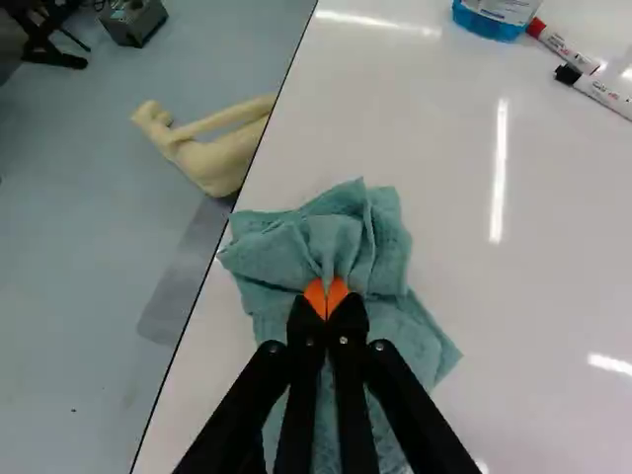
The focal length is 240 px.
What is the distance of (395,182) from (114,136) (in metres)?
1.66

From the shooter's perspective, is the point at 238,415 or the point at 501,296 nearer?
the point at 238,415

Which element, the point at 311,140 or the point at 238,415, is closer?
the point at 238,415

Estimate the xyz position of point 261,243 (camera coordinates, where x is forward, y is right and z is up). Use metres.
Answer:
(0.166, -0.046, 0.002)

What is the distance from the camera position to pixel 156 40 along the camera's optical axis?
1.51m

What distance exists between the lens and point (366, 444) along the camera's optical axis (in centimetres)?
8.3

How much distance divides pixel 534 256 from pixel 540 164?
0.11m

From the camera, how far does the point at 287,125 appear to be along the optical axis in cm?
28.2

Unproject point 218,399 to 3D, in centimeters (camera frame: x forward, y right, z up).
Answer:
(18.9, -8.7, -12.4)

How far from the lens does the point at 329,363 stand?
0.423ft

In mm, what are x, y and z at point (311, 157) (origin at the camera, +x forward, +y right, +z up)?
(266, -16, 100)

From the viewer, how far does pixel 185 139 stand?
3.024 ft

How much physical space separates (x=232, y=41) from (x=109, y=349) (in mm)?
1823

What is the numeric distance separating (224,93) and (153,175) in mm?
616

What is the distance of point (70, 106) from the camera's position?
133.1 cm

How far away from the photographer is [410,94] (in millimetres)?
296

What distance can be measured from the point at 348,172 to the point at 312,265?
0.471ft

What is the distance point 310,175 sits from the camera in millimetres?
258

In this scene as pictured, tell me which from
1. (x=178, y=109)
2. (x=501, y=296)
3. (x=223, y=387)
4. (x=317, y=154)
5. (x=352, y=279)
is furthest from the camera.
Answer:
(x=178, y=109)

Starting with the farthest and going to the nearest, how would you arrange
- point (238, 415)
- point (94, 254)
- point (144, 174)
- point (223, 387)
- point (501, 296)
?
point (144, 174), point (94, 254), point (501, 296), point (223, 387), point (238, 415)

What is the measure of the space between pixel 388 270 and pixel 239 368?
148 mm

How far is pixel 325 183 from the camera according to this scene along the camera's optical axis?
0.836ft
